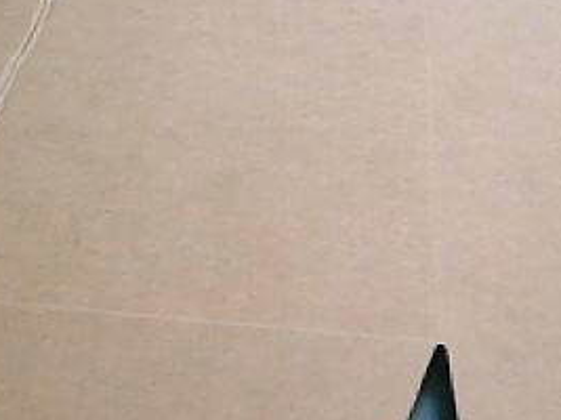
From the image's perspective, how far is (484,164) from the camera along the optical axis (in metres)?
0.385

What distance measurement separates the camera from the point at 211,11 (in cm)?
43.9

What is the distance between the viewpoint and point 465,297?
335 mm

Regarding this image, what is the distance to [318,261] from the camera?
0.337 metres

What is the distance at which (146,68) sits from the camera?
405 mm

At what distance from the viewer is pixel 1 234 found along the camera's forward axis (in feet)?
1.088

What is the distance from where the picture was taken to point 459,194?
372mm

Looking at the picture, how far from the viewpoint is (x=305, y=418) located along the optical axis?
0.291 m

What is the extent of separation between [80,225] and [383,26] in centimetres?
17.2

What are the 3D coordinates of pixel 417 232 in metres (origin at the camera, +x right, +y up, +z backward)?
(0.046, -0.008, -0.355)

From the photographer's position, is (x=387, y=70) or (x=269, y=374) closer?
(x=269, y=374)

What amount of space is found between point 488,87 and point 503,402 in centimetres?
15.7

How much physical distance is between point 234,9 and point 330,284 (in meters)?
0.159

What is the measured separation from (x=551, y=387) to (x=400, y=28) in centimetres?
18.7

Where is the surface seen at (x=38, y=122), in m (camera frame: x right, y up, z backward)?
(-0.087, 0.032, -0.374)

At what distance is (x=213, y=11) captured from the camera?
0.439m

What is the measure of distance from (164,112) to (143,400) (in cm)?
13.1

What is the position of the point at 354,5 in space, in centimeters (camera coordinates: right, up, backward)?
(3.1, 8.8, -45.2)

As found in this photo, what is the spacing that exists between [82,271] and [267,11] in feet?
0.551
